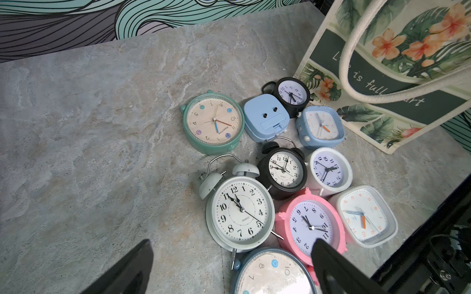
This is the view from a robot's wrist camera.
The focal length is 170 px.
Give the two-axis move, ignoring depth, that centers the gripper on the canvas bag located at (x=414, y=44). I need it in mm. Right by 267 millimeters; up by 109 millimeters.
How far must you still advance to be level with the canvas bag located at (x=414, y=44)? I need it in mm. About 219 millimeters.
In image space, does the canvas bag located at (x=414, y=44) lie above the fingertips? Yes.
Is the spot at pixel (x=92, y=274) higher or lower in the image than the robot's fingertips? Lower.
